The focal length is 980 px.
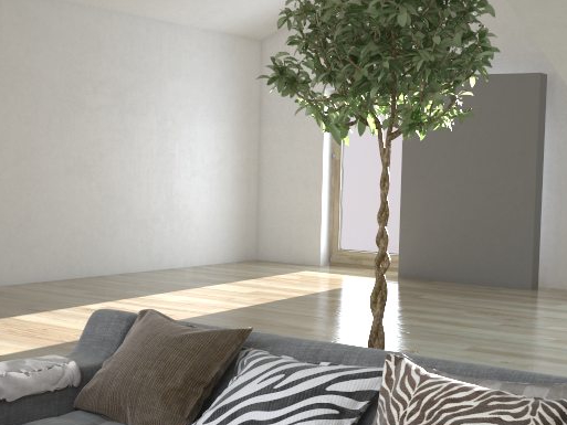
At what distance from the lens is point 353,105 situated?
3153 mm

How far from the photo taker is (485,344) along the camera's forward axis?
6.78 metres

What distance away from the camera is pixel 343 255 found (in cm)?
1201

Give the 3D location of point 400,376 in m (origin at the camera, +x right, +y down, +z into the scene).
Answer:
(0.30, 0.42, 2.45)

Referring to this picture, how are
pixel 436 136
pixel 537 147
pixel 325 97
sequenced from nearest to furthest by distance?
pixel 325 97
pixel 537 147
pixel 436 136

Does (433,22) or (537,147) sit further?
(537,147)

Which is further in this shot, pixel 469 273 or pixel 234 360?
pixel 469 273

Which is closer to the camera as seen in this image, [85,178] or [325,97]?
[325,97]

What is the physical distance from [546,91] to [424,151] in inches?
58.3

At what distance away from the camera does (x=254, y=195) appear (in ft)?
41.0

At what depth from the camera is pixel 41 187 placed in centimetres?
983

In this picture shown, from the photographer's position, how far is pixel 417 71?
2942 millimetres

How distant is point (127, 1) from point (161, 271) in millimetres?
2932

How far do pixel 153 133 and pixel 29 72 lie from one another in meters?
1.74

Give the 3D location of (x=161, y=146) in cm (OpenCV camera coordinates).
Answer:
(-135, -74, 1112)

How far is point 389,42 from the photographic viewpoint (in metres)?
3.21

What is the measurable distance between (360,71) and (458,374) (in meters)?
0.99

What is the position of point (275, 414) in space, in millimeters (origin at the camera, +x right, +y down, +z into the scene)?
(-20, 549, 2657)

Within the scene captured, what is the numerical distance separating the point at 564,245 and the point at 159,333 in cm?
774

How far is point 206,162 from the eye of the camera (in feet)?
38.5

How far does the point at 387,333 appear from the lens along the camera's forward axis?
7177mm

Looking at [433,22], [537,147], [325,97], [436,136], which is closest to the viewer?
[433,22]

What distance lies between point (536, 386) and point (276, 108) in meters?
10.1
